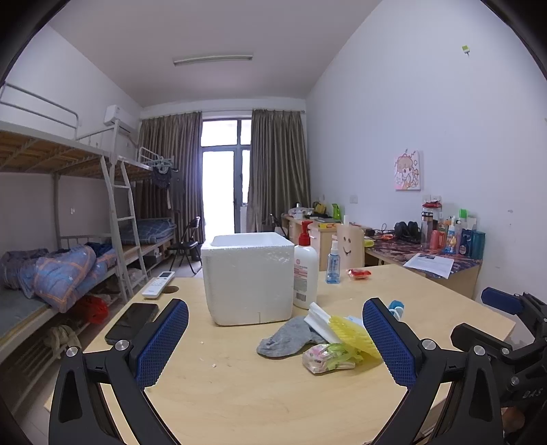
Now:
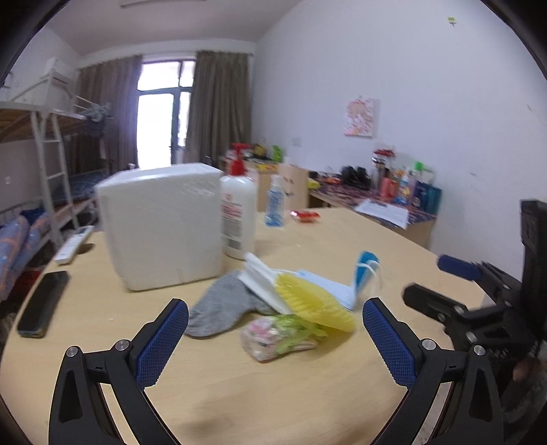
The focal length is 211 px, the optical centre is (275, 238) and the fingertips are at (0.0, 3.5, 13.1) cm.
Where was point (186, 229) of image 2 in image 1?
[268, 284]
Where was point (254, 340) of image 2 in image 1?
[312, 359]
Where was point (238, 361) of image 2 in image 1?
[299, 373]
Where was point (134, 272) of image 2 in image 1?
[223, 312]
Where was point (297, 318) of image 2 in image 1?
[342, 345]
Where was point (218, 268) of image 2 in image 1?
[289, 314]
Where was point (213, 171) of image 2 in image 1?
[287, 244]
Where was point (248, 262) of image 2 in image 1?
[311, 308]
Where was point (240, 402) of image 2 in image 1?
[296, 398]
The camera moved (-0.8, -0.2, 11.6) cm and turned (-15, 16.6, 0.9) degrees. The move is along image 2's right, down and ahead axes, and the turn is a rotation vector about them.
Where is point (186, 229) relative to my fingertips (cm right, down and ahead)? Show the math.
In image 1: (268, 284)
Lens distortion: too large to triangulate
Depth by eye ≈ 26.3 cm
Right of the camera ≈ -11.7 cm
Down from the camera ≈ -1.2 cm
From the fingertips = (right, down, depth) - fingertips = (-11.7, -1.2, 26.3) - (0.0, 3.5, 13.1) = (-11.7, -4.7, 13.2) cm
If I closed now, would that point be between the fingertips? no
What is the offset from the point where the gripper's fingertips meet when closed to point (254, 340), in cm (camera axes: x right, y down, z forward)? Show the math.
In image 1: (312, 359)
Lens distortion: too large to triangulate
Depth by eye ≈ 19.3 cm
Right of the camera ≈ -2.1 cm
Down from the camera ≈ 10.2 cm
From the fingertips = (right, down, depth) - fingertips = (-2.1, 10.2, 19.3) - (0.0, 3.5, 13.1) = (-2.1, 6.7, 6.2) cm
If I closed now, would that point be between the fingertips? no
